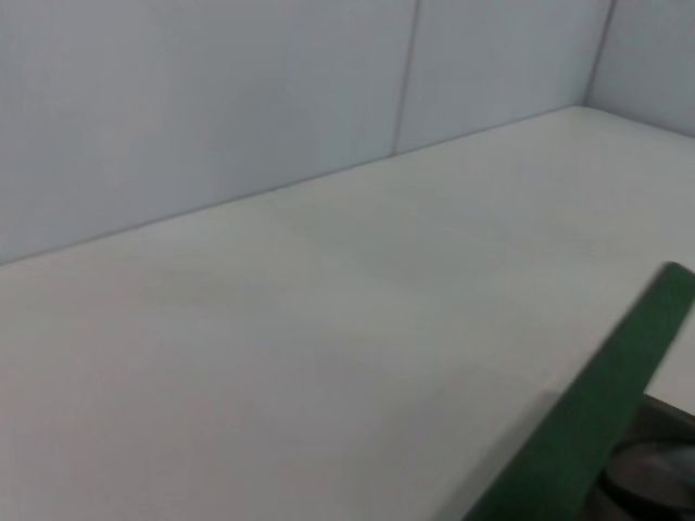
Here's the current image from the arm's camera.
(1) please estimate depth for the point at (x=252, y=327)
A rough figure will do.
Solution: 33 centimeters
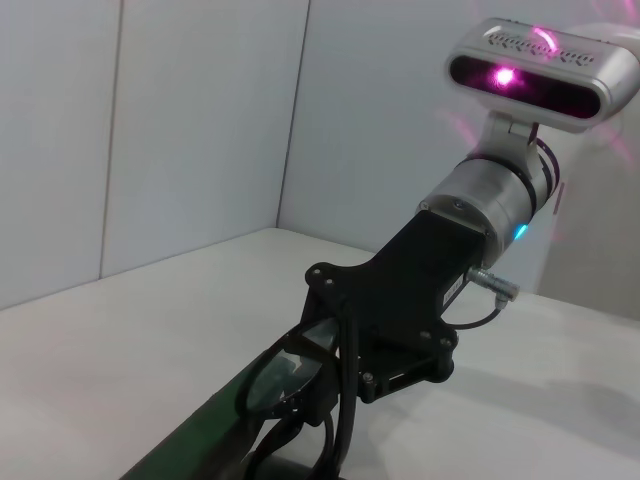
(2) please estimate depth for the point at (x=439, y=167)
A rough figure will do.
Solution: 86 centimeters
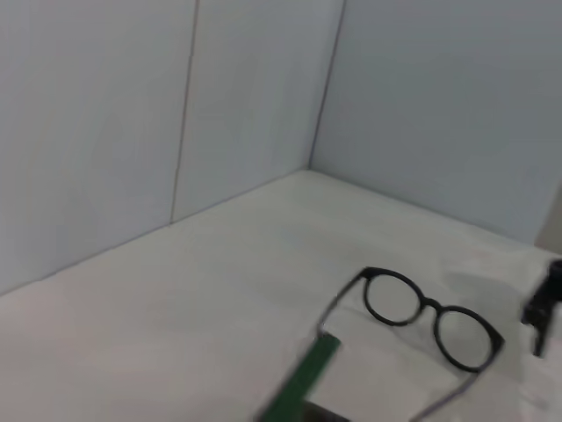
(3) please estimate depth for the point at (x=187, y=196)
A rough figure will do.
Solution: 67 centimeters
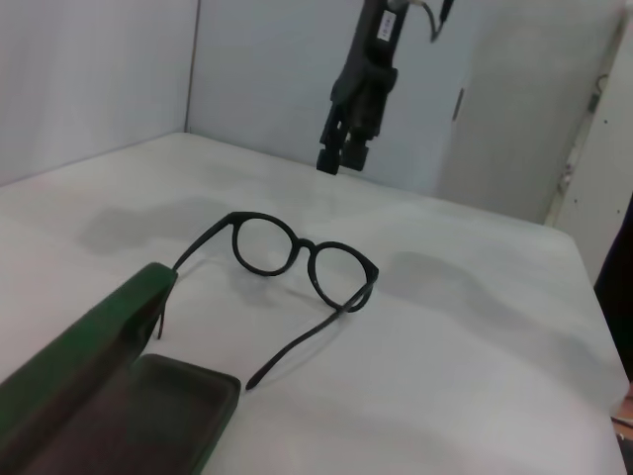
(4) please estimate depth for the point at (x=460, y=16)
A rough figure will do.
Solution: 79 centimeters
